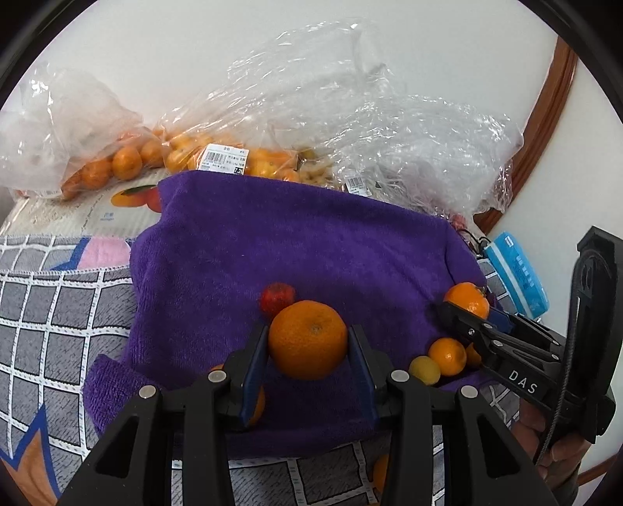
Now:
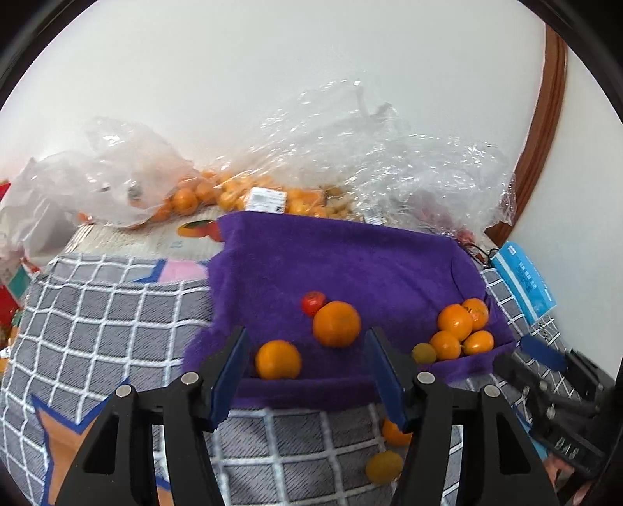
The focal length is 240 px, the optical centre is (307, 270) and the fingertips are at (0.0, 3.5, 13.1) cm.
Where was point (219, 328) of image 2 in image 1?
[135, 341]
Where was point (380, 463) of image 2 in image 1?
out of view
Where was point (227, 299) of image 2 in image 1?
[148, 294]
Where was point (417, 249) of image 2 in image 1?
[409, 229]
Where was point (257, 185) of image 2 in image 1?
[214, 142]
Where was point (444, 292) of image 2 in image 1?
[439, 284]
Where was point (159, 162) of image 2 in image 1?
[96, 114]
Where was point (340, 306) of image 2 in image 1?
[312, 307]
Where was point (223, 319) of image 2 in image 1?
[141, 326]
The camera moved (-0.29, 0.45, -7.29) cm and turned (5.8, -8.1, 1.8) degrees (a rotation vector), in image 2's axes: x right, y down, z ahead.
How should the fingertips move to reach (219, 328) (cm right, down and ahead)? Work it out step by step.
Same point in image 1: (135, 341)
Lens distortion: too large to triangulate
Estimated depth ~ 16.3 cm
Right of the camera ~ -6.5 cm
Down from the camera ~ 4.2 cm
Offset = (right, down, depth) - fingertips = (-6.5, 4.2, 16.3) - (0.0, 3.5, 13.1) = (-6.5, 0.7, 3.2) cm
Between the fingers? no
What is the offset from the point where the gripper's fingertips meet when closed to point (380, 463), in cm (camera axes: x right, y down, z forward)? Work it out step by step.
Same point in image 1: out of view, so can't triangulate
Estimated depth ~ 12.3 cm
Right of the camera ~ 5.2 cm
Down from the camera ~ 13.7 cm
Offset = (right, down, depth) - fingertips = (5.2, 13.7, 12.3) - (0.0, 3.5, 13.1) = (5.2, 10.2, -0.8) cm
Between the fingers? no
